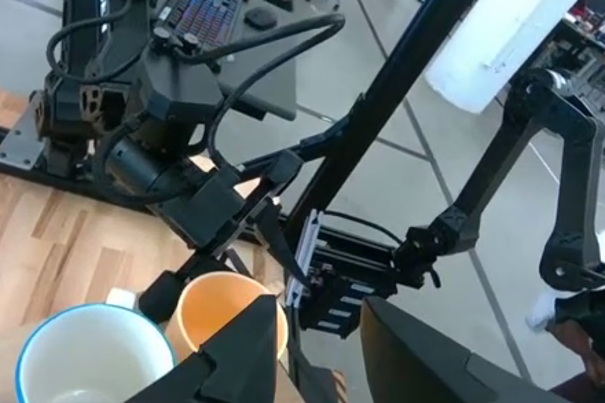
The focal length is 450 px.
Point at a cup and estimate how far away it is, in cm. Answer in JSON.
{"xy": [98, 355], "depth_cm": 28.9}
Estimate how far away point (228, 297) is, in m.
0.368
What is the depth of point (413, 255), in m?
0.807
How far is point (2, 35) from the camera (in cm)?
216.1
